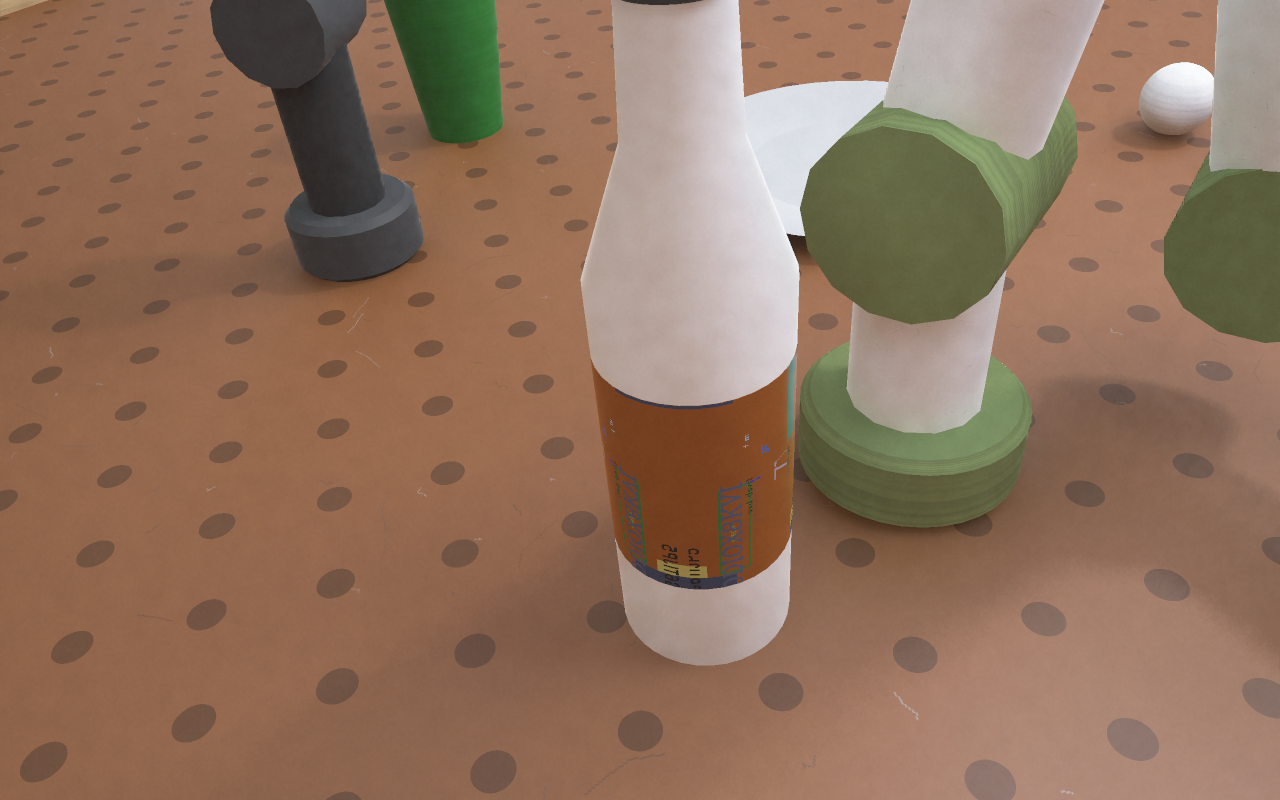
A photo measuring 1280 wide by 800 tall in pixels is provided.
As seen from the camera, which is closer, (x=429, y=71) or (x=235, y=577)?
(x=235, y=577)

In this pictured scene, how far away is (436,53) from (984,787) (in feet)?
1.78

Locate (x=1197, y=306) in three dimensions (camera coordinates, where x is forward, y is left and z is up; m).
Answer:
(0.356, -0.205, 0.034)

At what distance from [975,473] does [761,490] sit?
108mm

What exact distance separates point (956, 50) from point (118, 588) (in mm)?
356

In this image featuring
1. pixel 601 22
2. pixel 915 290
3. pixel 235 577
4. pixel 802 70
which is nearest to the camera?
pixel 915 290

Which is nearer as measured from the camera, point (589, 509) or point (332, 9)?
point (589, 509)

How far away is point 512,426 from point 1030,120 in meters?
0.25

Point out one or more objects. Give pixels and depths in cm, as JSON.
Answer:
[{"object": "ball", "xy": [1177, 98], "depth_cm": 58.0}]

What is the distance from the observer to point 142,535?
401 mm

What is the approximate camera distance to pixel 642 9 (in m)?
0.21

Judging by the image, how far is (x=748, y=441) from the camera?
0.27 m

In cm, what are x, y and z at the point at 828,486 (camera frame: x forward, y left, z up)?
(37.8, -7.4, -3.4)

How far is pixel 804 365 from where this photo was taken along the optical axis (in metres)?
0.46

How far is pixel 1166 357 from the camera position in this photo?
0.44 meters

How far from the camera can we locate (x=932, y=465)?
0.35 metres

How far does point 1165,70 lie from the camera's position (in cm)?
58.9

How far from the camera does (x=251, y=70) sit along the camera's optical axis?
475 mm
